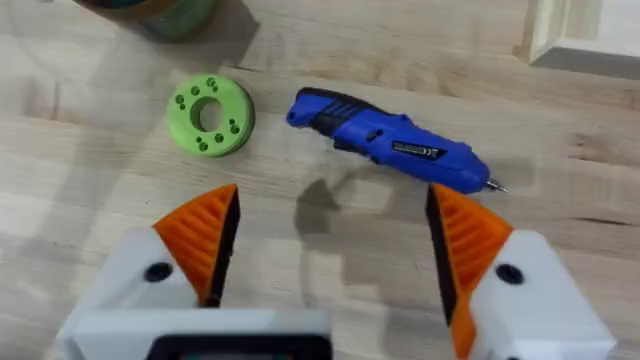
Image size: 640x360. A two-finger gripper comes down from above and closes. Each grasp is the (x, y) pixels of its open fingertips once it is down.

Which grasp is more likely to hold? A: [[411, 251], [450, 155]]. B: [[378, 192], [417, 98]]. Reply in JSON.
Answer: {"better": "B", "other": "finger_hits_object"}

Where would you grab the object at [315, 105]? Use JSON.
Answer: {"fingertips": [[363, 173], [398, 101]]}

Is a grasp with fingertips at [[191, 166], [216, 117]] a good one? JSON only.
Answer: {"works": true}

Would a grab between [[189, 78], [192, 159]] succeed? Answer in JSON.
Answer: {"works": true}

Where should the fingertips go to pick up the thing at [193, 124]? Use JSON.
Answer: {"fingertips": [[163, 135], [216, 113]]}

